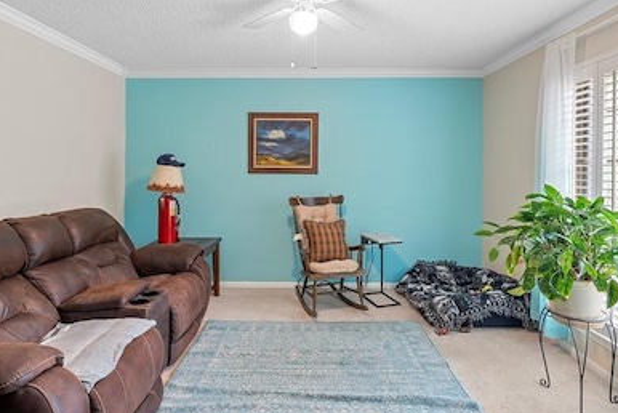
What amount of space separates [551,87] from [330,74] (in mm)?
2250

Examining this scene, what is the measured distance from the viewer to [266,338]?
335 centimetres

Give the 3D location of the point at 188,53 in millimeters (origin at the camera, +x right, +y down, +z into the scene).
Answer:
(-1188, -1511, 3852)

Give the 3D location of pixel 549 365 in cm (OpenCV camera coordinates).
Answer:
(169, 110, 298)

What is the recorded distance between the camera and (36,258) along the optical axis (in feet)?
8.42

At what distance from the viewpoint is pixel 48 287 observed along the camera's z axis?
2533 millimetres

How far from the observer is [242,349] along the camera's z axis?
10.3 feet

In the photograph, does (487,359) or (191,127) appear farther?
(191,127)

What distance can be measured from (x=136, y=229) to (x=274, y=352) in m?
2.54

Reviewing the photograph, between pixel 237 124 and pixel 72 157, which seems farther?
pixel 237 124

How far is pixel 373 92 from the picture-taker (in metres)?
4.59

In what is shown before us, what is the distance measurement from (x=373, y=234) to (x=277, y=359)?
6.38 feet

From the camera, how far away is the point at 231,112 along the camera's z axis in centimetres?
459

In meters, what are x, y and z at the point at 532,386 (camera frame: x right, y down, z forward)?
(1.42, 1.13, 2.70)

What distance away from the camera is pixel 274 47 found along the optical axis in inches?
144

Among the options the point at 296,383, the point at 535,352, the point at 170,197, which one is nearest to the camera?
the point at 296,383

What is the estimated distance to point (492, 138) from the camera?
4.42 meters

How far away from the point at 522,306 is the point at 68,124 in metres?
4.30

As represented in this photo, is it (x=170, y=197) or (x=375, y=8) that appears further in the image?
(x=170, y=197)

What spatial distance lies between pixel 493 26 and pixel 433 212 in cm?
221

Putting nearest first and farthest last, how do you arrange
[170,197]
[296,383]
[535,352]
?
1. [296,383]
2. [535,352]
3. [170,197]

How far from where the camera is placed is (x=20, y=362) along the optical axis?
1532 millimetres

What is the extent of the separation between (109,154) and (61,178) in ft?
2.94
